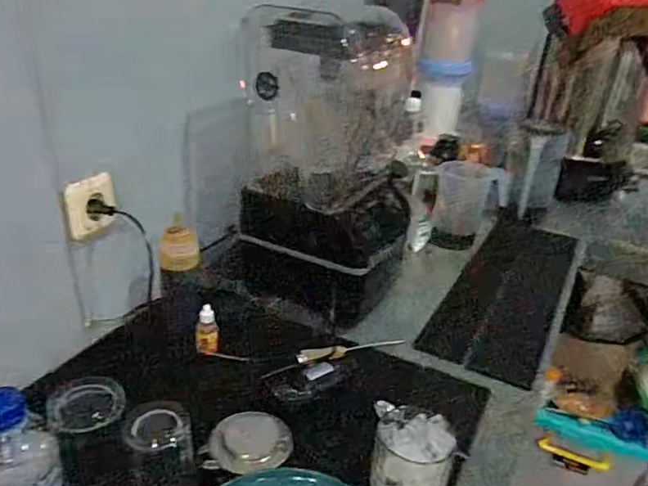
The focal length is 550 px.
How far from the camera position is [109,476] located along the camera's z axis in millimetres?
586

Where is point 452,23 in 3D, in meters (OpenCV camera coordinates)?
(0.290, -0.501, 1.299)

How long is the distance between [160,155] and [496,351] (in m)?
0.64

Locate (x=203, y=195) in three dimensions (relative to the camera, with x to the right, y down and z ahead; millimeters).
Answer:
(-215, -83, 969)

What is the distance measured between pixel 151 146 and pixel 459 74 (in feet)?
2.61

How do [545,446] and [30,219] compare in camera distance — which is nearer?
[30,219]

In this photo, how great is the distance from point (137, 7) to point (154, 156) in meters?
0.23

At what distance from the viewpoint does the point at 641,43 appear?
1357mm

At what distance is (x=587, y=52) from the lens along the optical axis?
4.760ft

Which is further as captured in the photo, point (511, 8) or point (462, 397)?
point (511, 8)

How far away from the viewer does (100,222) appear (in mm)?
767

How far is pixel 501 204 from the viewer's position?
50.65 inches

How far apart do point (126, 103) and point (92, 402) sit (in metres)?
0.49

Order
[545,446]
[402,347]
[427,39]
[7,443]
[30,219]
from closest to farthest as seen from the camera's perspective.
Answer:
[7,443], [30,219], [402,347], [427,39], [545,446]

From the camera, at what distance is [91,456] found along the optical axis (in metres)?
0.59

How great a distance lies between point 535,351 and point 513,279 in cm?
29.0

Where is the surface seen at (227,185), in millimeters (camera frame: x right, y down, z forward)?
(-176, -102, 983)

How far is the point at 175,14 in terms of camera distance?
0.88m

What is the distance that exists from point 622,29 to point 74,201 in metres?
1.29

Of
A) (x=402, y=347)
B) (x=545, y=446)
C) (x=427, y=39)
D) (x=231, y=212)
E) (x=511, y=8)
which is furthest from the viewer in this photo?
(x=511, y=8)

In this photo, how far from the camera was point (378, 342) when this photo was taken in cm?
90.3

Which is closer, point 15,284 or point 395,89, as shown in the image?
point 15,284

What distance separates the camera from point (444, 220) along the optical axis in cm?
125.8
